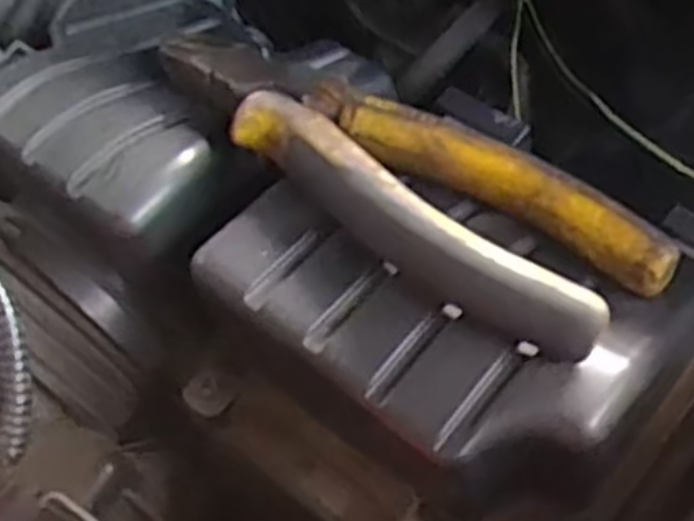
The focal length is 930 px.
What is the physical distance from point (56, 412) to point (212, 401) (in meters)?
0.046

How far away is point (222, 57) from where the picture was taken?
0.267 meters

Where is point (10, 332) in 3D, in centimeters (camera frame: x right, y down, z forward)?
(-8.8, 1.9, 24.5)

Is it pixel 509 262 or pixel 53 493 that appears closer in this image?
pixel 509 262

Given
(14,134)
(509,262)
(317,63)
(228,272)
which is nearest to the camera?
(509,262)

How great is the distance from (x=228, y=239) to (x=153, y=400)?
7.6cm

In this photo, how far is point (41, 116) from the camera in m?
0.265

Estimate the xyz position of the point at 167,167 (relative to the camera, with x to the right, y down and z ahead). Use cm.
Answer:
(-4.9, -2.6, 25.8)

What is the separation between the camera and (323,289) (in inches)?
8.91

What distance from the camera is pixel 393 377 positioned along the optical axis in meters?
0.215

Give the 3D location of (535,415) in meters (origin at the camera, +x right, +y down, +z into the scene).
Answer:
(0.042, 0.035, 0.209)

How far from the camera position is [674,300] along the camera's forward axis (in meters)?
0.235

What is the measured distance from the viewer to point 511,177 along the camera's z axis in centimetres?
24.5

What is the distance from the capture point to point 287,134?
0.242 metres

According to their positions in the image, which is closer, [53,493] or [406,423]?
[406,423]

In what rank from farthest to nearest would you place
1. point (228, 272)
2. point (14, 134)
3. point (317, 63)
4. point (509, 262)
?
point (317, 63), point (14, 134), point (228, 272), point (509, 262)

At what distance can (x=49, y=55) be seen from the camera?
0.937 ft

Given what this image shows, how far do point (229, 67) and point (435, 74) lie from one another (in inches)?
5.79

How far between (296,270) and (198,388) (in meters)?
0.065

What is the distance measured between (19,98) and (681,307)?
19.1 cm

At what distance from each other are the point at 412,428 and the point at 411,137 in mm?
82

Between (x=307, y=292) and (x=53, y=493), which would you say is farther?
(x=53, y=493)

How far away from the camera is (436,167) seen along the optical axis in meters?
0.253
